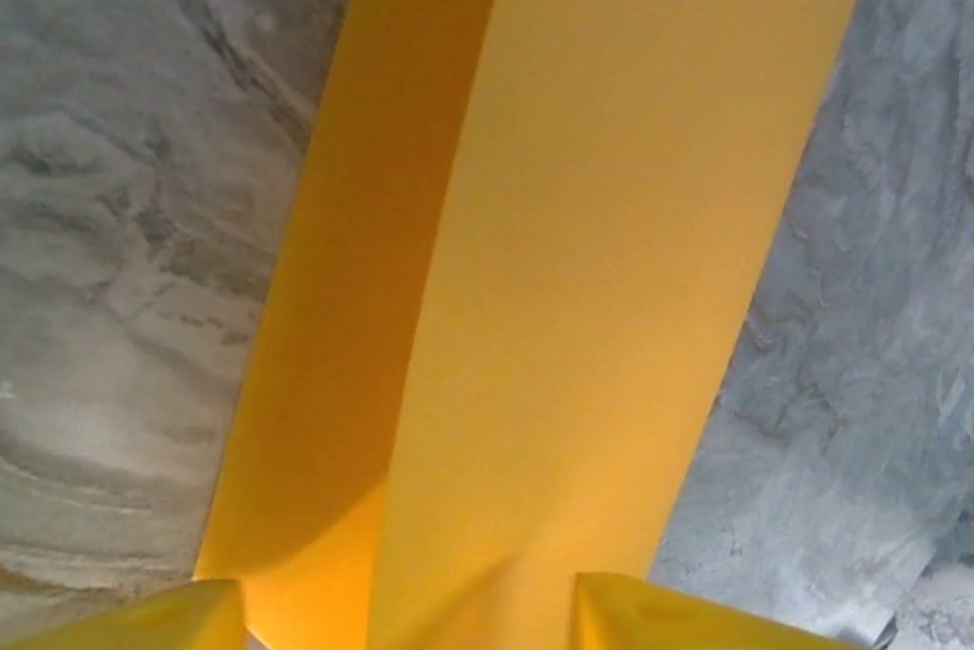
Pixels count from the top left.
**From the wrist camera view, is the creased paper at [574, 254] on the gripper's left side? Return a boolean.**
False

